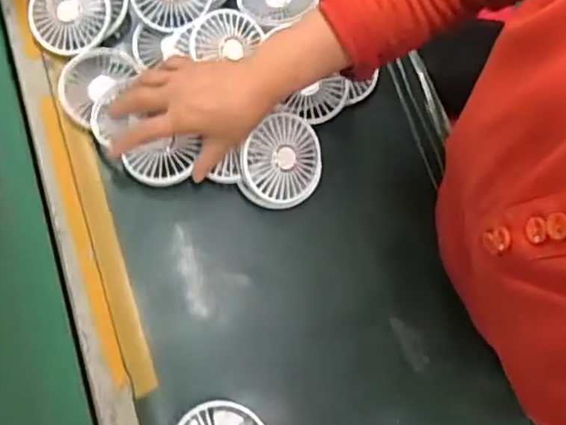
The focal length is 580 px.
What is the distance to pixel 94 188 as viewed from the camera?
0.563 m

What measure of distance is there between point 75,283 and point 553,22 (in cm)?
44.1

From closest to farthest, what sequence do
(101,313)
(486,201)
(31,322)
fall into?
(486,201)
(101,313)
(31,322)

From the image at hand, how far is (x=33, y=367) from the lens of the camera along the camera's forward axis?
71.4 centimetres

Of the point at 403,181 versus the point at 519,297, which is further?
the point at 403,181

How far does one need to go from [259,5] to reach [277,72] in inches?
6.92

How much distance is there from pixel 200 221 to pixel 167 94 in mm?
129

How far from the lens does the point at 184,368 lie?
550 mm

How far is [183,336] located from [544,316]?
34.4 centimetres

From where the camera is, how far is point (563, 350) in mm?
294

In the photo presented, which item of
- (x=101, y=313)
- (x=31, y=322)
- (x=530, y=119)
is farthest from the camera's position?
(x=31, y=322)

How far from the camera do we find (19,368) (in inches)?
27.75

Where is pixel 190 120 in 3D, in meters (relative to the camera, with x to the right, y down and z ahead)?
(-0.085, -0.083, 0.521)

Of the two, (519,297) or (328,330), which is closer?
(519,297)

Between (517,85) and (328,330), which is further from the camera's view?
(328,330)

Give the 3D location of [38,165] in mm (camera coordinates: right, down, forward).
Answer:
(-255, -49, 580)

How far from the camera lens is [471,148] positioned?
35.8 centimetres

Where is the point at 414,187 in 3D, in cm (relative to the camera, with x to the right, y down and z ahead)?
(13.7, -2.7, 64.1)

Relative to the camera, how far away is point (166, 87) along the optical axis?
53.3cm

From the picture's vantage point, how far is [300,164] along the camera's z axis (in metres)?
0.590

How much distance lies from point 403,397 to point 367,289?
0.106 meters

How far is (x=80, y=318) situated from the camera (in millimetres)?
538

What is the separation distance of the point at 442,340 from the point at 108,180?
0.363m
